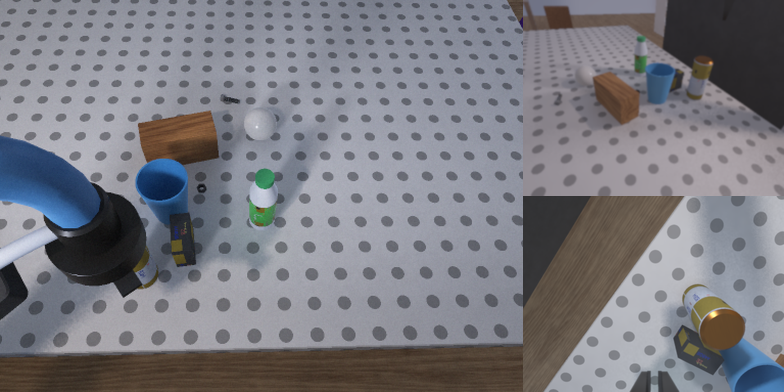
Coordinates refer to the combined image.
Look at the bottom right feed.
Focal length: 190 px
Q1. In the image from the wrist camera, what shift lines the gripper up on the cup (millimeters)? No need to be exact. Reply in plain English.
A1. Needs 176 millimeters right and 149 millimeters down to point at the cup.

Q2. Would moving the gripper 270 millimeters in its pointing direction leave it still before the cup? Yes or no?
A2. no

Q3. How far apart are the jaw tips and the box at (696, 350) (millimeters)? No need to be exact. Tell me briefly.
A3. 197 millimeters from the fingertips.

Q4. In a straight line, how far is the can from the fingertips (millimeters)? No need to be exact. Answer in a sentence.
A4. That's about 116 millimeters.

